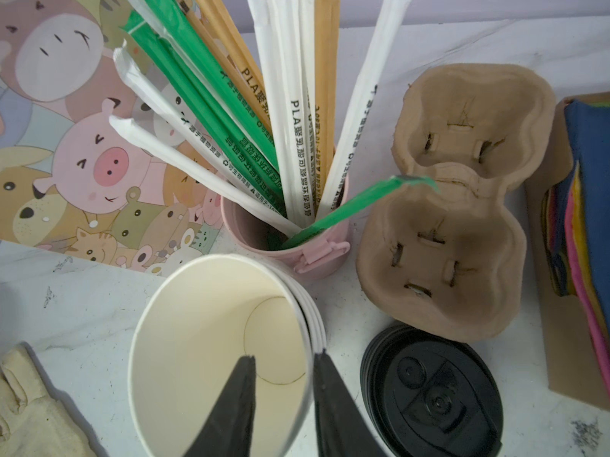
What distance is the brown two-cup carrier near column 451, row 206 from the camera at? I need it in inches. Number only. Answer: 8.6
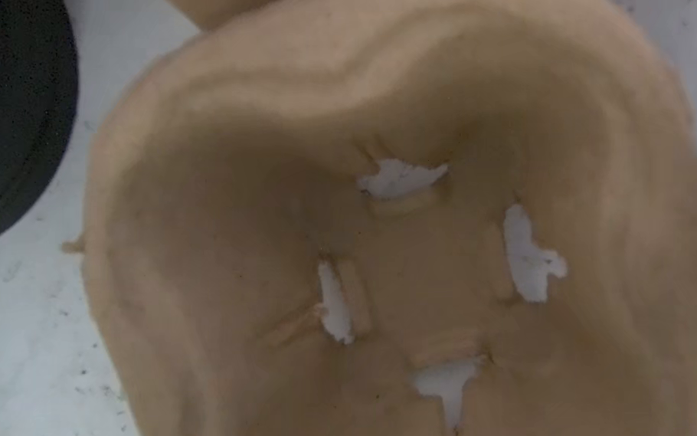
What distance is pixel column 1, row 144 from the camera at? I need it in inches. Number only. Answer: 5.0
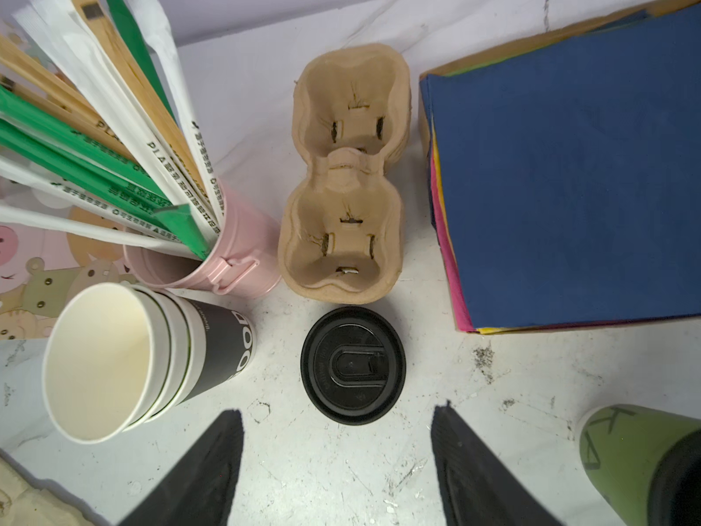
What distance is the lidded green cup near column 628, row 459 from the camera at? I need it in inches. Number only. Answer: 6.9
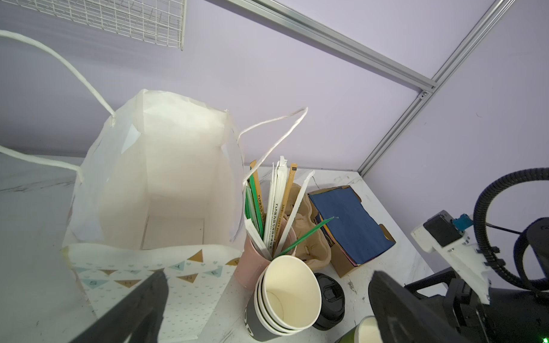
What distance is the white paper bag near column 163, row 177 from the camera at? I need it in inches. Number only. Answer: 14.1
